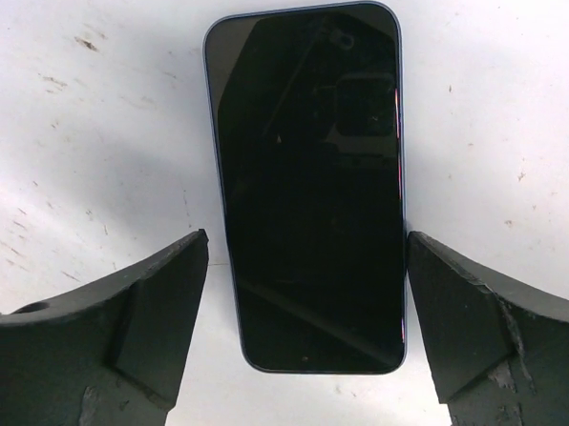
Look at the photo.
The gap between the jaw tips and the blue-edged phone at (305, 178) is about 2.5 cm.
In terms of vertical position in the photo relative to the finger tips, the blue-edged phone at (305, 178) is further up.
